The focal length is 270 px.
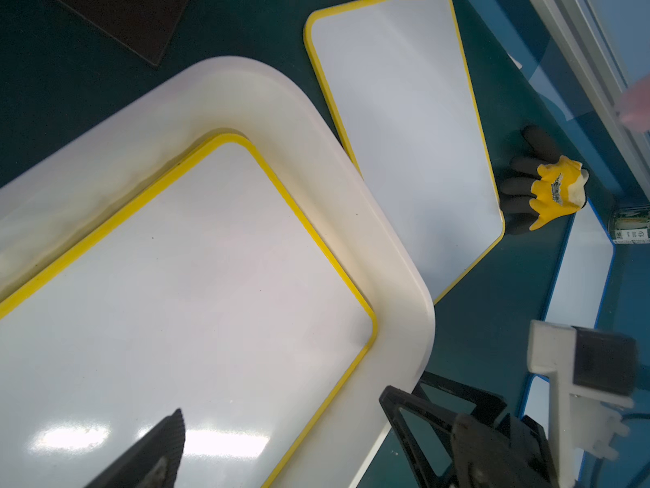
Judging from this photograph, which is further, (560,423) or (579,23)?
(579,23)

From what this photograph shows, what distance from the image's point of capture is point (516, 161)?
36.7 centimetres

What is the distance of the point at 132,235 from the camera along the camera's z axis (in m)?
0.182

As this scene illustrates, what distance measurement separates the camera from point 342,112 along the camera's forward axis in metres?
0.264

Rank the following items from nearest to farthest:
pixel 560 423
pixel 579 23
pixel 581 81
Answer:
pixel 560 423
pixel 579 23
pixel 581 81

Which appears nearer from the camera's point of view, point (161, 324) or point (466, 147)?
point (161, 324)

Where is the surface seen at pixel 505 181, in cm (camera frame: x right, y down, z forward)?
(23.6, -7.5, 36.9)

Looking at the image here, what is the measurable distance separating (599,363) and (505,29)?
15.46 inches

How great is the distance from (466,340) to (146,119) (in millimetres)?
405

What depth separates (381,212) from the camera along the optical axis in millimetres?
206

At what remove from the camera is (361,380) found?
0.838ft

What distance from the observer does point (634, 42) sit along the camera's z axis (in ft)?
1.197

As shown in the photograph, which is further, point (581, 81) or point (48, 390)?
point (581, 81)

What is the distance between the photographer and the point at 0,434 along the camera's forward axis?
149 millimetres

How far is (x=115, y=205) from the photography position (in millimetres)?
178

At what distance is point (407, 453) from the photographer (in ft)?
0.574

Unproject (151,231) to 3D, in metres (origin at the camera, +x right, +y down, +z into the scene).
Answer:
(-0.123, -0.008, 0.189)

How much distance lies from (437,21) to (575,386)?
351 millimetres

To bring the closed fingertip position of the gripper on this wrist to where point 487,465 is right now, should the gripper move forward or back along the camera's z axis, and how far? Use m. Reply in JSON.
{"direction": "back", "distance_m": 0.020}

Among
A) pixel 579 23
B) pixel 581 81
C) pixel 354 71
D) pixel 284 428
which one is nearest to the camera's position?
pixel 284 428

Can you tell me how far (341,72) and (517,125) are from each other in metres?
0.299

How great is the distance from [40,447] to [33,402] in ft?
0.094

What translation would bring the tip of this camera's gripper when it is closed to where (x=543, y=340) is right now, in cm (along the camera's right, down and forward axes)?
(13.0, -0.2, 6.8)

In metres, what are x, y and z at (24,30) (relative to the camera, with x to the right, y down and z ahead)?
(-0.176, -0.117, 0.160)

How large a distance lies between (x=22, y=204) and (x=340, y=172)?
0.171 metres

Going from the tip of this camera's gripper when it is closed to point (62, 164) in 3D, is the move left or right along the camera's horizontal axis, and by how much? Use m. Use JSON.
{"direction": "left", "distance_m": 0.122}

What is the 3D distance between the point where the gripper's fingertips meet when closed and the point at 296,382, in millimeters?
167
